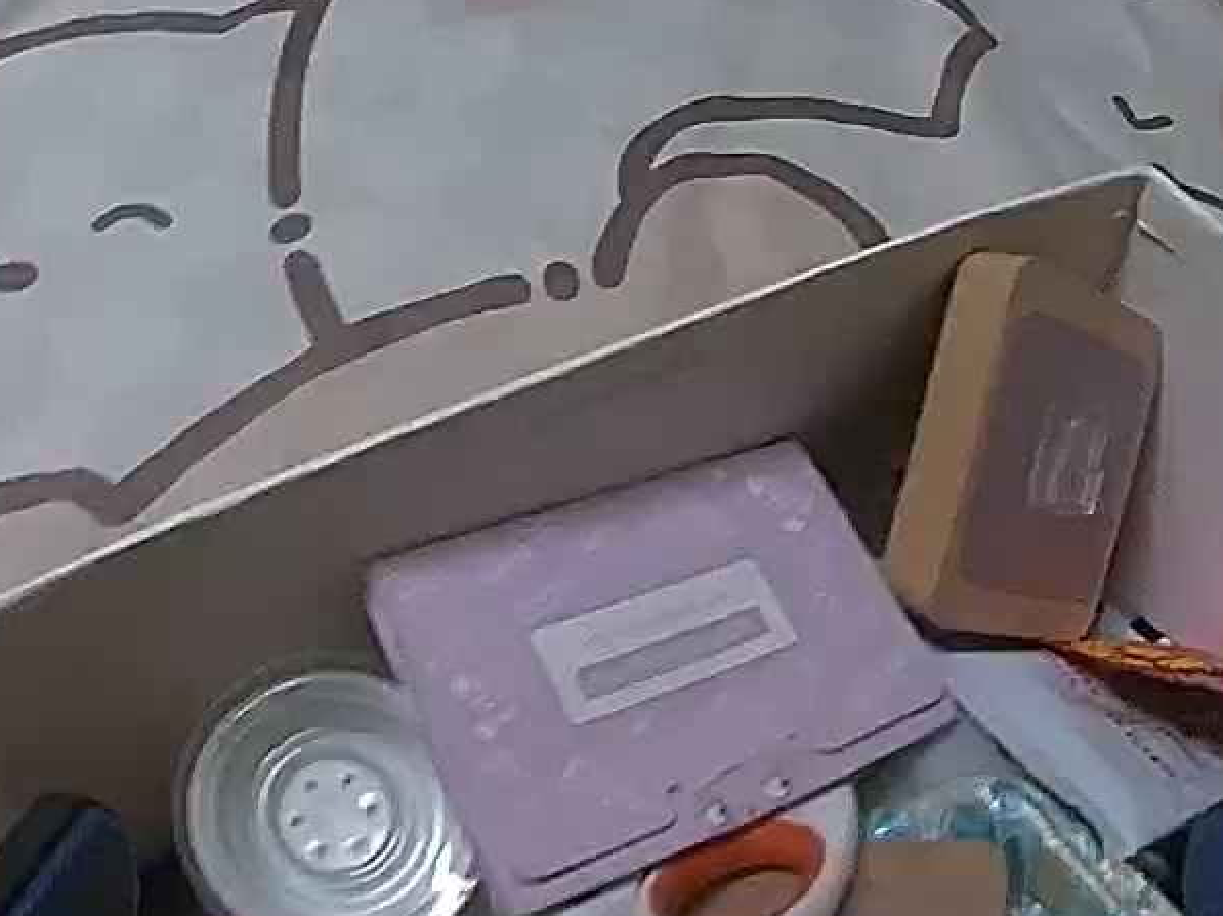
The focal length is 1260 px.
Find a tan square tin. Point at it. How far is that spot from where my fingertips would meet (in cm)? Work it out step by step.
Where the fingertips would meet: pixel (646, 774), depth ≈ 13.1 cm
Tan square tin: pixel (1023, 455), depth ≈ 24.4 cm
Ahead = object depth − fingertip depth = 24.4 − 13.1 = 11.3 cm
Right of the fingertips ≈ 7.5 cm
Down from the fingertips ≈ -3.3 cm
Straight-line distance = √(ahead² + right² + down²) = √(11.3² + 7.5² + (-3.3)²) = 14.0 cm
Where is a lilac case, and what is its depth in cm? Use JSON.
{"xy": [664, 650], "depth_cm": 22.1}
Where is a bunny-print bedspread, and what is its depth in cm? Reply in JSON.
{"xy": [173, 189], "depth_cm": 38.8}
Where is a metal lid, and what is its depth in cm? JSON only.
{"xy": [320, 814], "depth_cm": 21.2}
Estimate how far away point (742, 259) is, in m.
0.39
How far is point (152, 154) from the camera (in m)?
0.40
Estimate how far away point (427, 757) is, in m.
0.22
